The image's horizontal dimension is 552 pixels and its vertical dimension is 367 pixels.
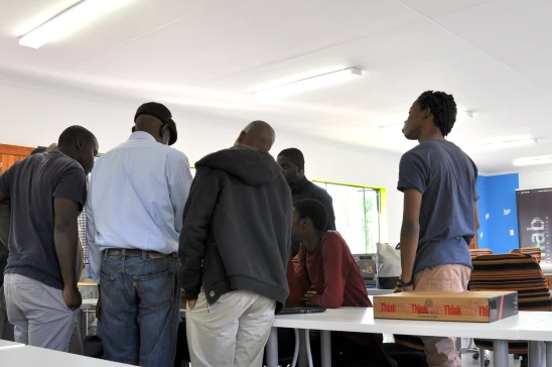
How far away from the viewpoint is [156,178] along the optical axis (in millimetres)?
2508

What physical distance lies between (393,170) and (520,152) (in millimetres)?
2220

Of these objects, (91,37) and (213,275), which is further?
(91,37)

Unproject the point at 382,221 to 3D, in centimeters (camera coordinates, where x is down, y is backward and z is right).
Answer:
(65, -1076, 183)

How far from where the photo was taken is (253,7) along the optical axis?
436 cm

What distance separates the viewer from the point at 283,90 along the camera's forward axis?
6.51 m

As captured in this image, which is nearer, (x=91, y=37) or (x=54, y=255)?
(x=54, y=255)

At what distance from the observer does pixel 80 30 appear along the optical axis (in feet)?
15.7

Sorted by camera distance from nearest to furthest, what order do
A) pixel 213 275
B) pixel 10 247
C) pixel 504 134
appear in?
pixel 213 275 < pixel 10 247 < pixel 504 134

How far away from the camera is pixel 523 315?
2046 mm

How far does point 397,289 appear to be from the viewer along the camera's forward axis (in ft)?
8.56

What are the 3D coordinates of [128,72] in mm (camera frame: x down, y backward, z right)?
(-1002, -5843, -1327)

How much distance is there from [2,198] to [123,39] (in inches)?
99.0

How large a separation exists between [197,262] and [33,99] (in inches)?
180

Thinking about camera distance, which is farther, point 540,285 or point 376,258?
point 376,258

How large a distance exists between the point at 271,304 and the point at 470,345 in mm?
3920

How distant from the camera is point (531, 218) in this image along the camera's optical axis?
42.4 feet

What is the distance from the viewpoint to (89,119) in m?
6.60

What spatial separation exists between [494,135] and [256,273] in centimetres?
767

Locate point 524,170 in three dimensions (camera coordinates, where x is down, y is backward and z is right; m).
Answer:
(-0.27, -13.07, 5.25)

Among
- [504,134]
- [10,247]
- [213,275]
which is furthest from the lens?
[504,134]

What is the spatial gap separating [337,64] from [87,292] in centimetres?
287

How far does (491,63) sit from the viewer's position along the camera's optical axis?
18.4 feet
